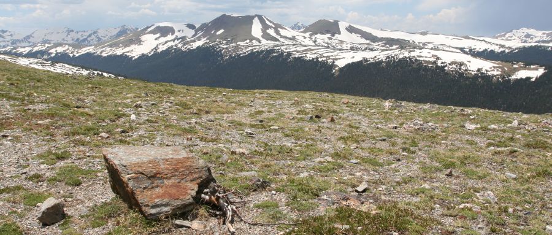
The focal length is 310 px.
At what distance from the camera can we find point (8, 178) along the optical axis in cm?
1479

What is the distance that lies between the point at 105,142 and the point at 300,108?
23592 mm

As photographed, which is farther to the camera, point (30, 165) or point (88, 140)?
point (88, 140)

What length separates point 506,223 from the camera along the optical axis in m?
12.2

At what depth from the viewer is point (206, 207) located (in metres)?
12.3

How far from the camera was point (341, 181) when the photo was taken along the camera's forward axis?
16328 millimetres

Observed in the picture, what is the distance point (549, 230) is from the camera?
38.1 feet

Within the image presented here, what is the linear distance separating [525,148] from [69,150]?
31.6 m

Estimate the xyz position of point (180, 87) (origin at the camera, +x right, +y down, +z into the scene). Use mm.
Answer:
(-17644, -5524, 57125)

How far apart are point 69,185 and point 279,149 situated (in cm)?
1250

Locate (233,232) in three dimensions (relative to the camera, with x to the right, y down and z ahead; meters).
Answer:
(-1.49, 4.07, 11.02)

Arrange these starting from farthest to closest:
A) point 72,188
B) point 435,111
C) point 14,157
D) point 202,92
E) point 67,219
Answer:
point 202,92 → point 435,111 → point 14,157 → point 72,188 → point 67,219

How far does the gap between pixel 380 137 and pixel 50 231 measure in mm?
23006

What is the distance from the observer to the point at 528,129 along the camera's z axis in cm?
2891

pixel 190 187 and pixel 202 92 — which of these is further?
pixel 202 92

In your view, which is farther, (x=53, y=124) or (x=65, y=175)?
(x=53, y=124)

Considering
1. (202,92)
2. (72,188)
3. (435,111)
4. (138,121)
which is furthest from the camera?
(202,92)

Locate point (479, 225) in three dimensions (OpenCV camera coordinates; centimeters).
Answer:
(782, 414, 1191)

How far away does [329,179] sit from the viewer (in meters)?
16.7

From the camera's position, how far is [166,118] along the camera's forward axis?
94.3 ft

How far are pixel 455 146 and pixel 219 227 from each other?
66.8 feet

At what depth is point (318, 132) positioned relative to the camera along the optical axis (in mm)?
27688

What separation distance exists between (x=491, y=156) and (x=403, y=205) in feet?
40.1
